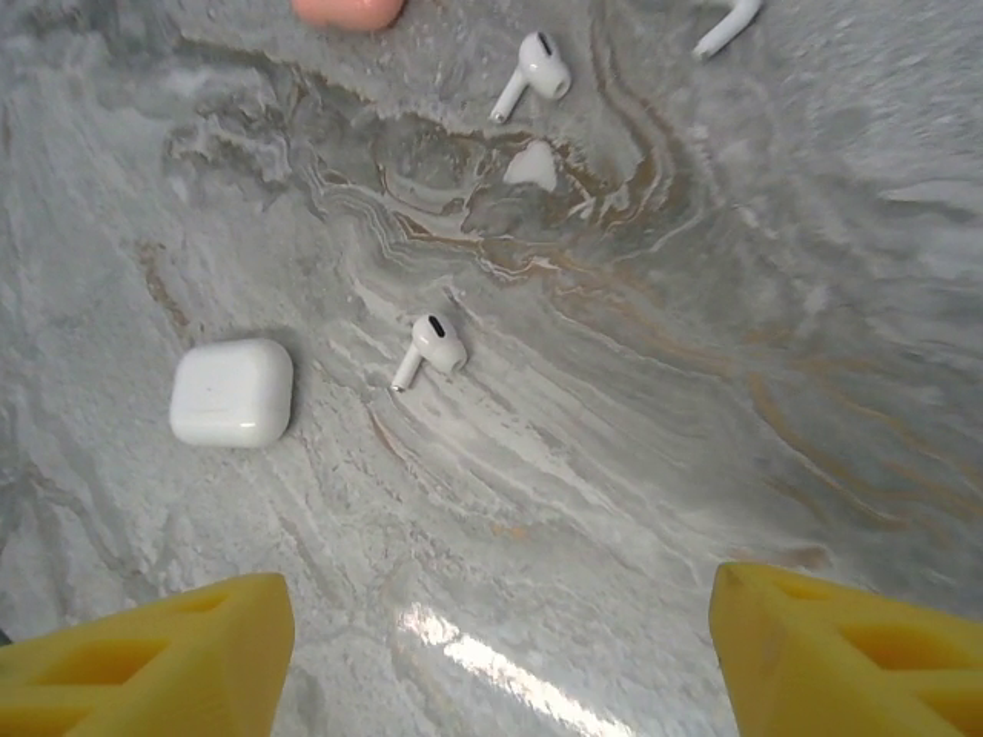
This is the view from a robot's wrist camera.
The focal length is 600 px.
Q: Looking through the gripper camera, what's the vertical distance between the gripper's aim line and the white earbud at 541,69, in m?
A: up: 0.078
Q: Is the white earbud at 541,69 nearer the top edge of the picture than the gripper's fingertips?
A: yes
